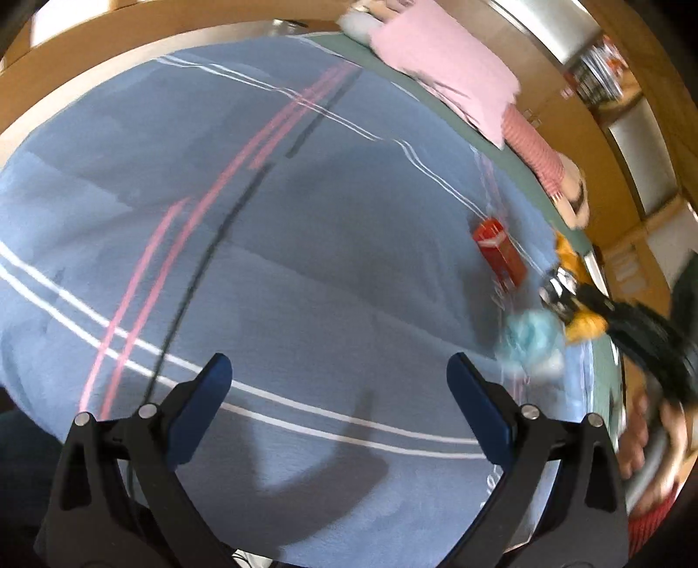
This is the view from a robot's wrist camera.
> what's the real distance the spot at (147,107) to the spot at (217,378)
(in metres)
0.263 metres.
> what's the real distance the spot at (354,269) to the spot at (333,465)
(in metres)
0.136 metres.
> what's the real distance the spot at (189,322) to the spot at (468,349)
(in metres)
0.224 metres.
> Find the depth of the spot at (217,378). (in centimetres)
9.0 centimetres.
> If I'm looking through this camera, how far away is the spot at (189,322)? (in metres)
0.133 metres.
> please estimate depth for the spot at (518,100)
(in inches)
33.0 inches.
